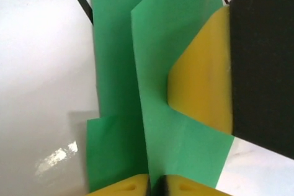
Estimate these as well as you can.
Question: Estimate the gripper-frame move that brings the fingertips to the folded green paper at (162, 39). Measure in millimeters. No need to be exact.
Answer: 2 mm to the right, then 45 mm up, then 45 mm forward

